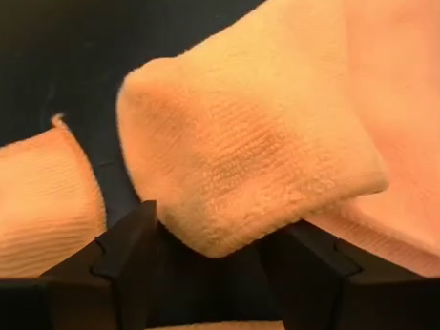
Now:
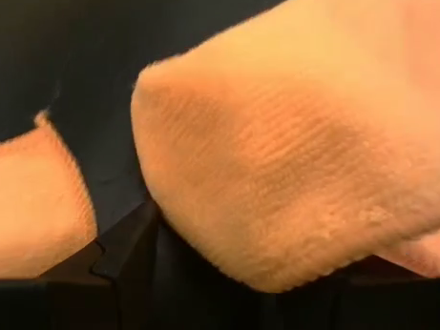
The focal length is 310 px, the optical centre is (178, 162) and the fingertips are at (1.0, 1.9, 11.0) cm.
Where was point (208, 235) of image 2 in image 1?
[174, 212]
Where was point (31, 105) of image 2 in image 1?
[29, 105]
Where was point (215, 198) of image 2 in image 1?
[181, 182]
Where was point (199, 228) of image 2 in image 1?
[167, 207]
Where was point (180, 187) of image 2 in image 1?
[155, 173]
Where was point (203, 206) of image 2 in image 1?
[172, 188]
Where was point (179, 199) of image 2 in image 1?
[154, 183]
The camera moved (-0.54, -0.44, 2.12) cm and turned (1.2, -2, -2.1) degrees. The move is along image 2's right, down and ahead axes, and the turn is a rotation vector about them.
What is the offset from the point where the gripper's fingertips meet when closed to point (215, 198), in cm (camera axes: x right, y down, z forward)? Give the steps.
Match in image 1: (181, 182)
Lens distortion: small
Without the rotation = (181, 182) rotated by (-1.2, 2, 2.1) degrees = (191, 189)
Shift in x = 191 - 215 = -24 px
Pixels from centre = 191 - 178 = 13 px
Depth = (focal length * move right - pixels from centre * move ahead) / shift = (310 * (-0.54) - 13 * 2.12) / (-24) = (-167.4 - 27.56) / (-24) = -194.96 / (-24) = 8.1 cm
Right of the camera = (x - centre x) * depth / focal length = (215 - 178) * 8.1 / 310 = 1.0 cm
Down from the camera = (y - centre y) * depth / focal length = (198 - 162) * 8.1 / 310 = 0.9 cm
Offset = (right, down, depth) - fingertips = (1.0, 0.9, 8.1) - (1.0, 1.9, 11.0) = (0.0, -1.0, -2.9) cm
Would the fingertips close on that exact spot? no
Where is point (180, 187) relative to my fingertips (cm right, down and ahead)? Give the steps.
Match in image 1: (155, 173)
Lens distortion: small
Without the rotation = (155, 173) rotated by (-1.2, 2, 2.1) degrees = (165, 179)
Shift in x = 165 - 180 = -15 px
Pixels from centre = 165 - 178 = -13 px
Depth = (focal length * move right - pixels from centre * move ahead) / shift = (310 * (-0.54) - (-13) * 2.12) / (-15) = (-167.4 - (-27.56)) / (-15) = -139.84 / (-15) = 9.3 cm
Right of the camera = (x - centre x) * depth / focal length = (180 - 178) * 9.3 / 310 = 0.1 cm
Down from the camera = (y - centre y) * depth / focal length = (187 - 162) * 9.3 / 310 = 0.8 cm
Offset = (right, down, depth) - fingertips = (0.1, 0.8, 9.3) - (1.0, 1.9, 11.0) = (-0.9, -1.1, -1.7) cm
Would the fingertips close on that exact spot? maybe
